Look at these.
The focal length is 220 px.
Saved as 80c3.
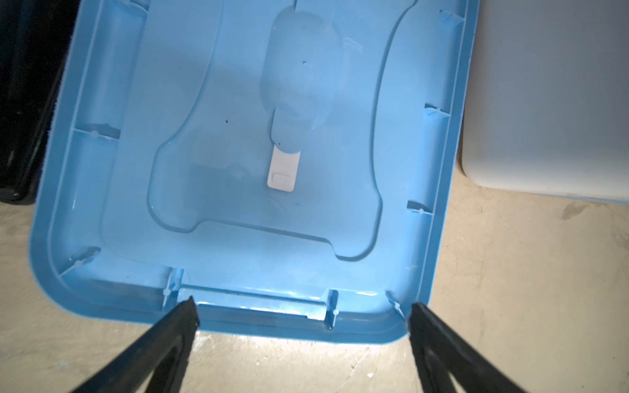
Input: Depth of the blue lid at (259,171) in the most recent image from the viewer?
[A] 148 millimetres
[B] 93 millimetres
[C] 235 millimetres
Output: [A]
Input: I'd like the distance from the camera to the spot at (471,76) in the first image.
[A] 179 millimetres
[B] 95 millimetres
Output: [A]
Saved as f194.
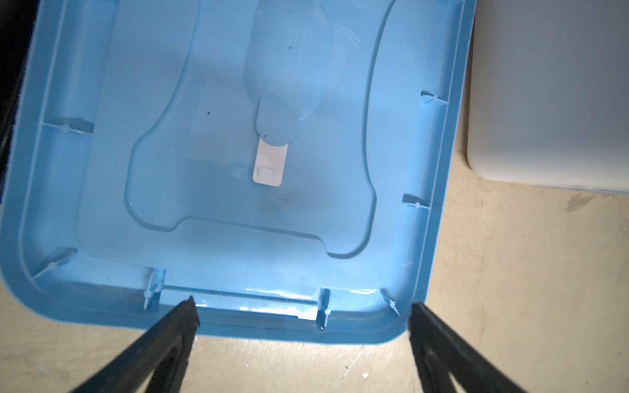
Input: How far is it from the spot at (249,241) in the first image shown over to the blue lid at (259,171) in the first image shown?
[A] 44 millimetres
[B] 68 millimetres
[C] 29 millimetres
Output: [A]
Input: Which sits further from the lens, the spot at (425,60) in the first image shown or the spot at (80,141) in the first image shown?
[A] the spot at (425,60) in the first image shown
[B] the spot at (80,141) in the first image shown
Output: [A]
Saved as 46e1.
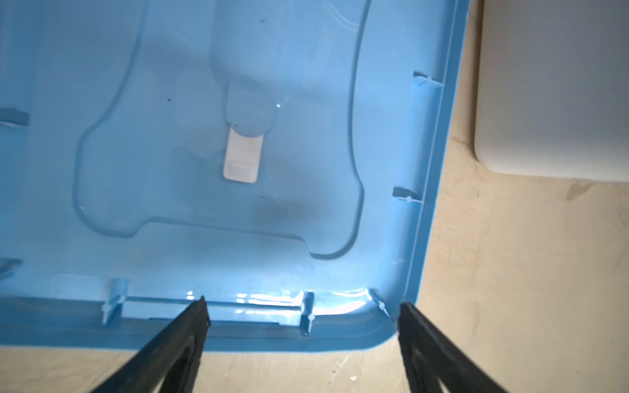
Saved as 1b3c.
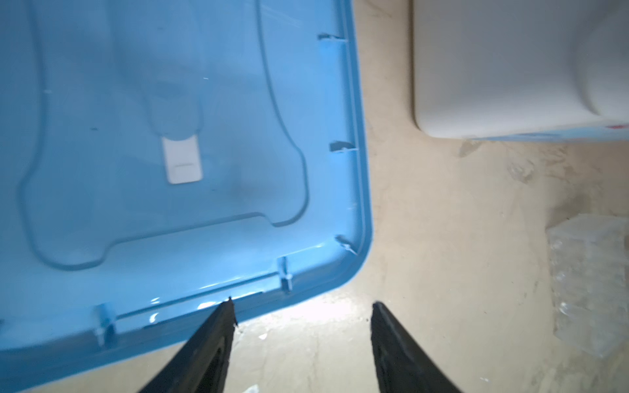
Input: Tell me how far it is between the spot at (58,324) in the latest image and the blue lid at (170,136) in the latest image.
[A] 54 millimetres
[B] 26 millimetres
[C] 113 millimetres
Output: [C]
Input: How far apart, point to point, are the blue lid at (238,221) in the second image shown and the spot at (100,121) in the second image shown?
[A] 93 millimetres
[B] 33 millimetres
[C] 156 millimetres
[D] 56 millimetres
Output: [A]
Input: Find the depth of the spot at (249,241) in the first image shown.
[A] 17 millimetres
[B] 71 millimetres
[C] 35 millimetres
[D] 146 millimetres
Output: [D]
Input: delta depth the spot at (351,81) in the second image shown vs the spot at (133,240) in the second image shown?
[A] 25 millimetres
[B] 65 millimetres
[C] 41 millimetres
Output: [A]
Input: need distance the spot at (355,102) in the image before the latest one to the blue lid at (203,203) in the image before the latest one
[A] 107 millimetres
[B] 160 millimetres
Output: [A]
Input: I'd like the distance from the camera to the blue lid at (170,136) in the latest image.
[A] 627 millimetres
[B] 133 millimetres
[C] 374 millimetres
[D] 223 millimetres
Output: [B]
